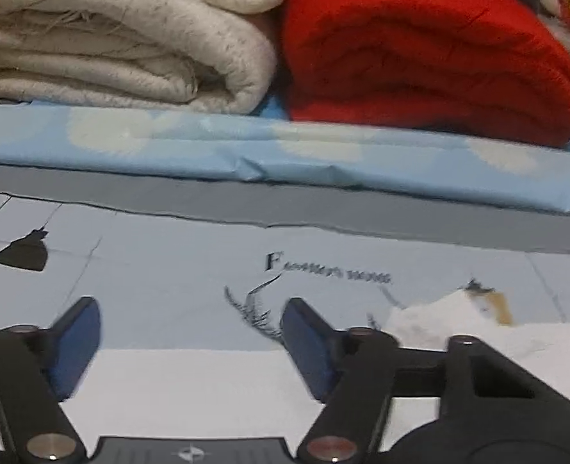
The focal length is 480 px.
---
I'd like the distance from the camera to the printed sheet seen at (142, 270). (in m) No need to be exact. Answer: approximately 0.43 m
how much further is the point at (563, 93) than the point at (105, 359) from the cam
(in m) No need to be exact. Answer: approximately 0.37 m
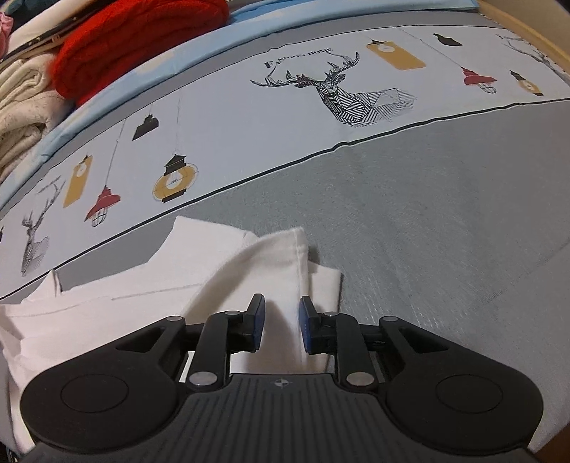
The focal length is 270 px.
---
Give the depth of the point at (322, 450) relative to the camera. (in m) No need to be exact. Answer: approximately 0.04 m
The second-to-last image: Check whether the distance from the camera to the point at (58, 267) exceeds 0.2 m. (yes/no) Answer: yes
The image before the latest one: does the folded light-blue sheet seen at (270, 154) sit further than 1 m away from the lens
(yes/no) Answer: no
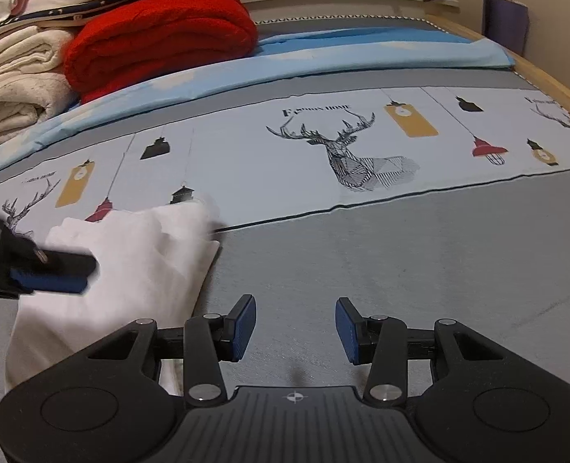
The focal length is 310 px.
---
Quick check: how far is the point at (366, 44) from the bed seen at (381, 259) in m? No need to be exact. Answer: approximately 0.67 m
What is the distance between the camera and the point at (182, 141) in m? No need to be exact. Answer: approximately 0.51 m
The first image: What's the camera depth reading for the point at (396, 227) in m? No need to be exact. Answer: approximately 0.54 m
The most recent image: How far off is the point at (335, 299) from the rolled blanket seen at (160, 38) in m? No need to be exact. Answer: approximately 0.78 m
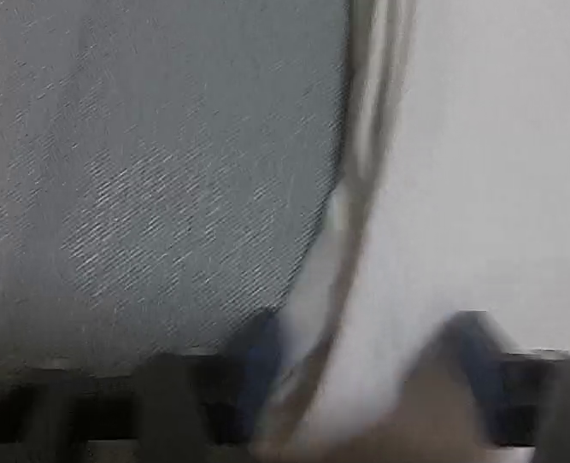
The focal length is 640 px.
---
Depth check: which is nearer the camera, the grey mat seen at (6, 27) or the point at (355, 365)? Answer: the point at (355, 365)
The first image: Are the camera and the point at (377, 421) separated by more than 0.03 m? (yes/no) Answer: yes
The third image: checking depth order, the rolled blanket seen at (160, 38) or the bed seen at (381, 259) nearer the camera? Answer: the bed
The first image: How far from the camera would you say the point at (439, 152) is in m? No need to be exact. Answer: approximately 0.67 m
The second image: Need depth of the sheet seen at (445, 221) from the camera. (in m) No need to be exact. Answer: approximately 0.20 m
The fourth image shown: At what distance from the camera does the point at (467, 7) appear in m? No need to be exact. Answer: approximately 0.18 m
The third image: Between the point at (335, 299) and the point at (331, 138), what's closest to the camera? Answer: the point at (335, 299)
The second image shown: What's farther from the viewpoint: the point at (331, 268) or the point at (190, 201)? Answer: the point at (190, 201)
